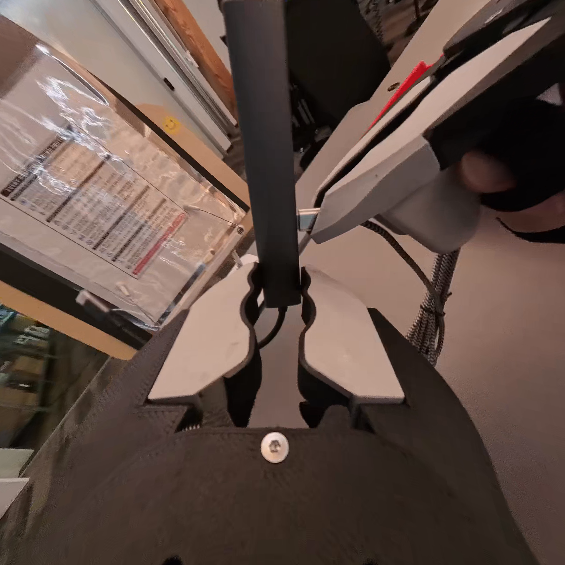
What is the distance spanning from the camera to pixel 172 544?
3.8 cm

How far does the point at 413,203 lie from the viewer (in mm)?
97

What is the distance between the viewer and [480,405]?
0.747 feet

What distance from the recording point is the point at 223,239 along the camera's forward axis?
1.284ft

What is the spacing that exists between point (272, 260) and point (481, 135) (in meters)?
0.090

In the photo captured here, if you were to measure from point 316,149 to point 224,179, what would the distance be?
6.093 ft

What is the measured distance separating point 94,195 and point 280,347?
1.141 ft

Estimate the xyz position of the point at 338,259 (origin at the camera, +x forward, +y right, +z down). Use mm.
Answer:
(427, 102, -42)

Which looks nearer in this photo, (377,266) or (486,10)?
(486,10)

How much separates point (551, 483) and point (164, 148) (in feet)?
1.795

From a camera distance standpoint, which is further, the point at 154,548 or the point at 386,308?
the point at 386,308

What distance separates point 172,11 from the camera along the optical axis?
202.7cm

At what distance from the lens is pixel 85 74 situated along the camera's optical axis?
0.992 ft

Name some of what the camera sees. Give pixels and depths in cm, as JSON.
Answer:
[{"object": "long dark grey hub", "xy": [263, 153], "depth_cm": 10.0}]

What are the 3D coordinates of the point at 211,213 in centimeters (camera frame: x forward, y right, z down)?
(38.4, -11.5, -11.2)

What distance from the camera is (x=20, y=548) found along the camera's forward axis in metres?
1.712

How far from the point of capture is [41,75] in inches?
11.32

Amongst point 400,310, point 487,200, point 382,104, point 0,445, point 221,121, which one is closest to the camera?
point 487,200
